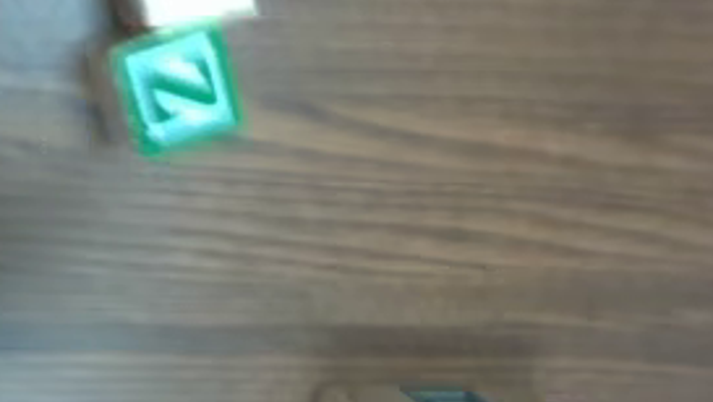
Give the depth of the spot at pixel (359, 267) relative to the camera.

The depth of the spot at pixel (359, 267) is 29.4 cm.

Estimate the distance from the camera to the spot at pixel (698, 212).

The spot at pixel (698, 212) is at a depth of 36.9 cm.

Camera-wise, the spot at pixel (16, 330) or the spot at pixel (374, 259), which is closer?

In the depth comparison of the spot at pixel (16, 330) and the spot at pixel (374, 259), the closer one is the spot at pixel (16, 330).

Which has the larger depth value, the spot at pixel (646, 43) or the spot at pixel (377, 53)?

Of the two, the spot at pixel (646, 43) and the spot at pixel (377, 53), the farther is the spot at pixel (646, 43).

